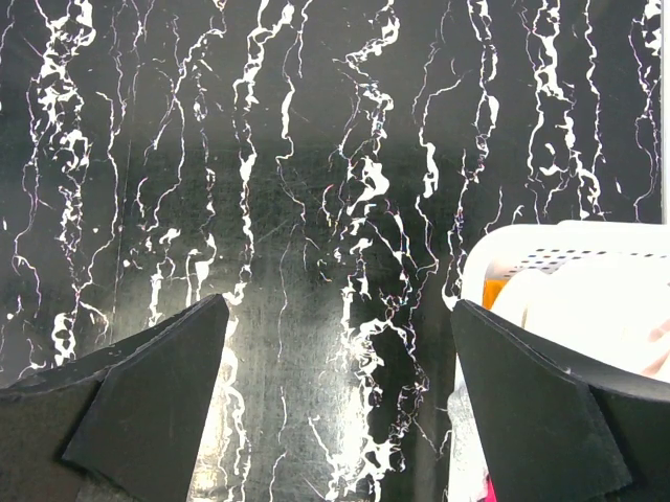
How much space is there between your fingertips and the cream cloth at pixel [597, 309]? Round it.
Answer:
approx 8 inches
